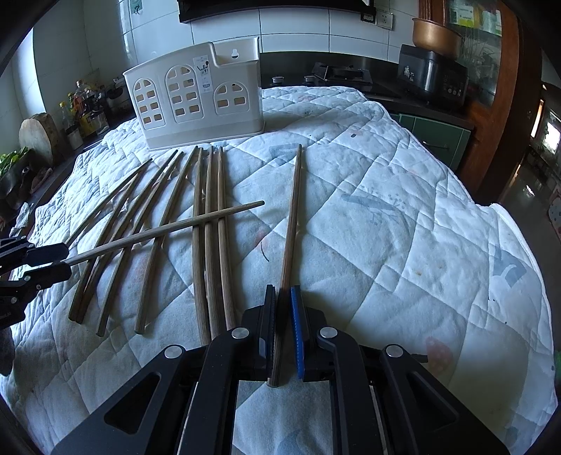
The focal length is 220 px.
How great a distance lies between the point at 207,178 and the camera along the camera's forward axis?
0.204m

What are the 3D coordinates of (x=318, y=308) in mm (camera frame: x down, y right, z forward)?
(41, 23, 121)

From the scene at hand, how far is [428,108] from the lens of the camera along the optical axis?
1.709ft

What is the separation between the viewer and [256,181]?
0.663 feet

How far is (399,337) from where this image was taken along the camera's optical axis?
10.4cm

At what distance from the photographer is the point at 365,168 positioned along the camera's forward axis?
21.0 cm

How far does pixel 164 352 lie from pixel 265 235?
11.0 cm

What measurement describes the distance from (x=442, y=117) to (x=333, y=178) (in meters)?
0.737

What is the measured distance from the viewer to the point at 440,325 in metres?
0.102

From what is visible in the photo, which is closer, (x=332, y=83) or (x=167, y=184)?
(x=167, y=184)

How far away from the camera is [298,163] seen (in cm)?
21.3

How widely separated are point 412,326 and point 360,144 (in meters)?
0.225

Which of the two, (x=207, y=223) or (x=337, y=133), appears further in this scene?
(x=337, y=133)

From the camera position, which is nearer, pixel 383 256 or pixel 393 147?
pixel 383 256

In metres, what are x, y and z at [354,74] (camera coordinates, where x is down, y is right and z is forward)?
(-0.644, 0.293, 0.625)

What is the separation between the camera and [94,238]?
16.7cm

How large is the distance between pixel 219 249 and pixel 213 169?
0.373 feet

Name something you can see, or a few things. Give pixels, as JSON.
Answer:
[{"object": "dark cooker", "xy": [431, 73]}]
